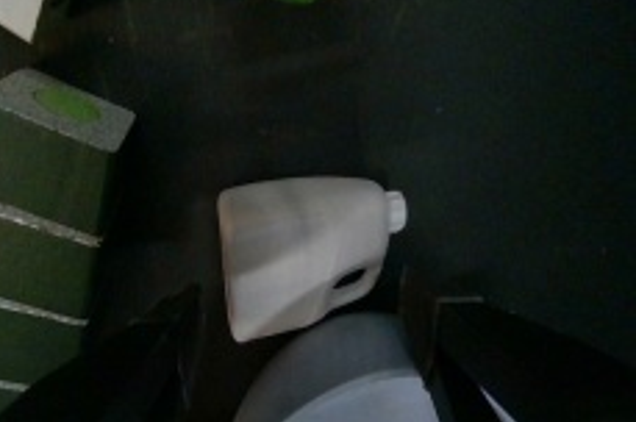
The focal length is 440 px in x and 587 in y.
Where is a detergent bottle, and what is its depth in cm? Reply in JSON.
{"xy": [306, 259], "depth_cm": 15.1}
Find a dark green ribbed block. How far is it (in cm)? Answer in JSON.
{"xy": [37, 240], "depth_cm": 12.4}
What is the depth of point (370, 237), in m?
0.16
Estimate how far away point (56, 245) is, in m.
0.13
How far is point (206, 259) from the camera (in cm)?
17.4
